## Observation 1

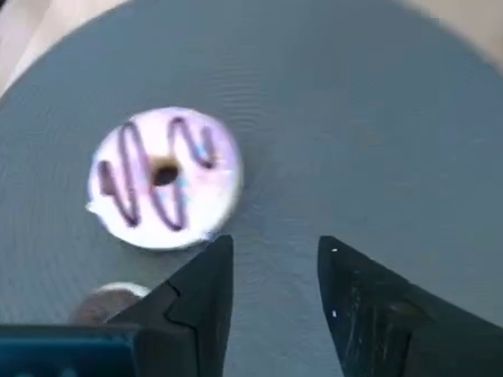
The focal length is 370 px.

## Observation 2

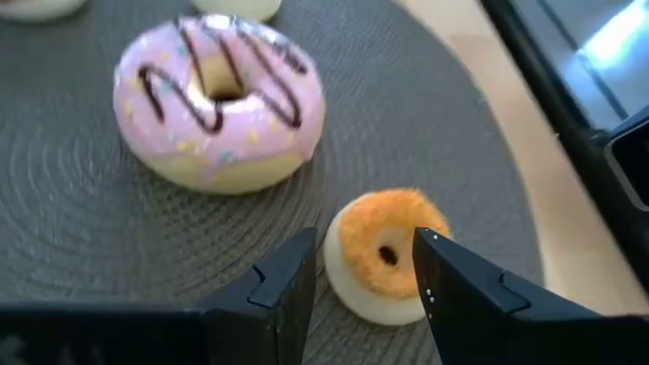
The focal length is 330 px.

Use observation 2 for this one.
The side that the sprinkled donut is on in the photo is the left.
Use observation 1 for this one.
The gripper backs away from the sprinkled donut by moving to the right.
